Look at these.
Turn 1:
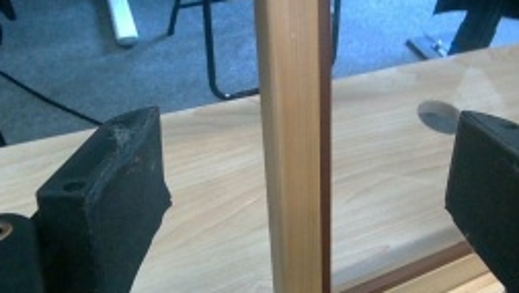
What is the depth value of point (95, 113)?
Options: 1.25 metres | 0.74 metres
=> 1.25 metres
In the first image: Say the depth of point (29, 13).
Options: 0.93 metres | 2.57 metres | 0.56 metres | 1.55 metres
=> 1.55 metres
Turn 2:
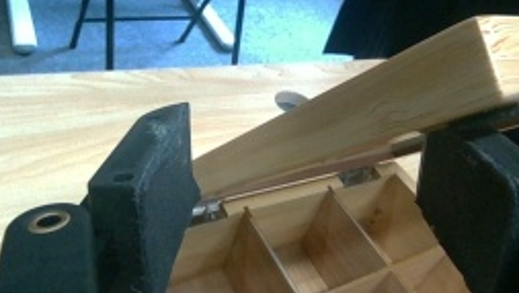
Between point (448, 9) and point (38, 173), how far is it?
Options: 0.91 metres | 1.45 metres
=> 1.45 metres
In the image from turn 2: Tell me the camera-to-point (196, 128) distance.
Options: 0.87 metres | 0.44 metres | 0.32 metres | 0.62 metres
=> 0.44 metres
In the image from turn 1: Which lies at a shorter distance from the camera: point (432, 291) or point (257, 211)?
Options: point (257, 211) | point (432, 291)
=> point (432, 291)
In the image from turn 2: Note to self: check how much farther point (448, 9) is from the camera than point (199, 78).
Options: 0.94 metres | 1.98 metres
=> 0.94 metres
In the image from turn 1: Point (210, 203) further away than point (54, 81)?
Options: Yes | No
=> No
